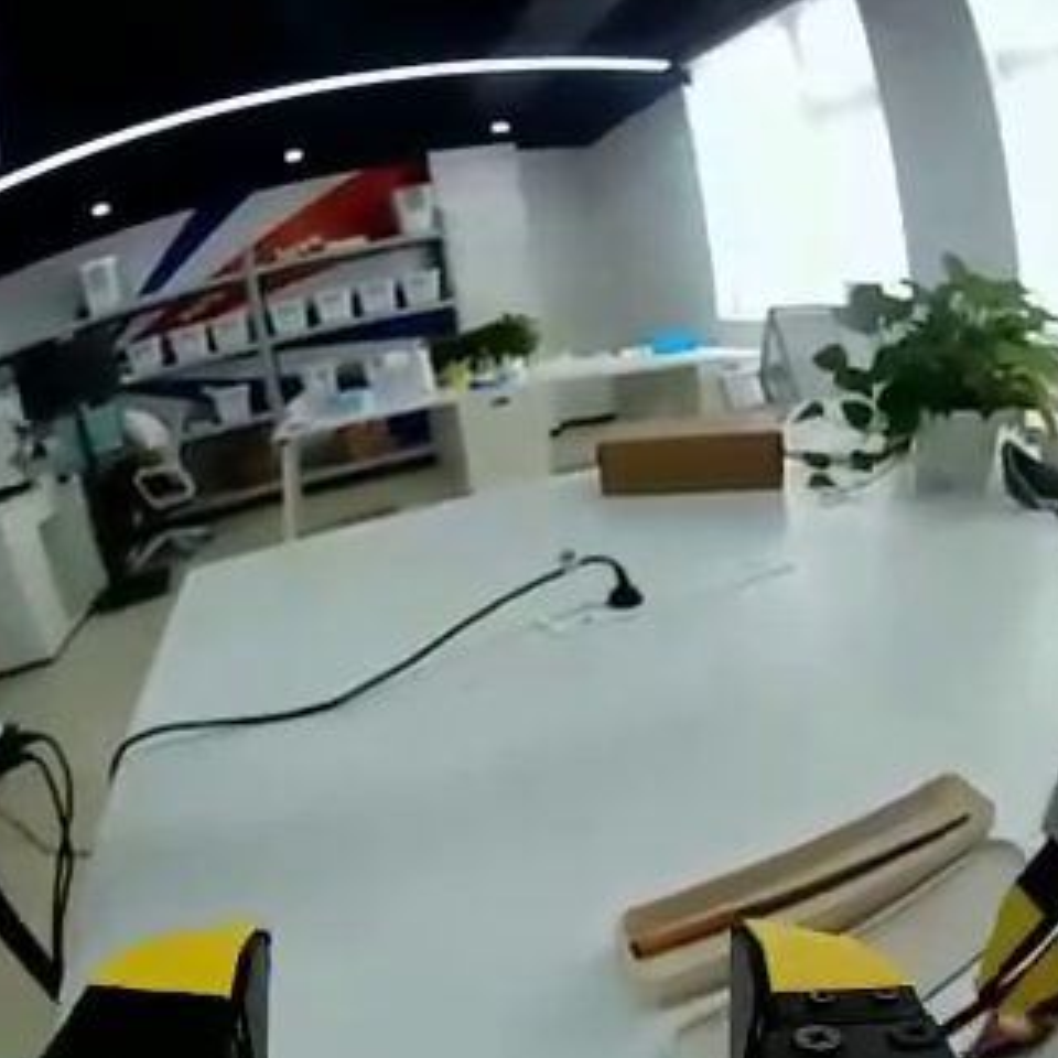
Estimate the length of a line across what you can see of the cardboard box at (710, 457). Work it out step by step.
Real size ≈ 30.0 cm
Edge pixels: (596, 457), (781, 457)
Size in the image = 781 - 596 = 185 px
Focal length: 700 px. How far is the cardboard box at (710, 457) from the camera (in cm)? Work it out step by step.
Distance from the camera = focal length · real size / size in the image = 700 · 30.0 / 185 = 113.5 cm
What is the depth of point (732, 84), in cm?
333.9
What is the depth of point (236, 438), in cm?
489.4
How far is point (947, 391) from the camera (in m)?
0.888
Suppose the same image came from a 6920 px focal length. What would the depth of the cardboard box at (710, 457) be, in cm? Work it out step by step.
Distance from the camera = focal length · real size / size in the image = 6920 · 30.0 / 185 = 1122.2 cm
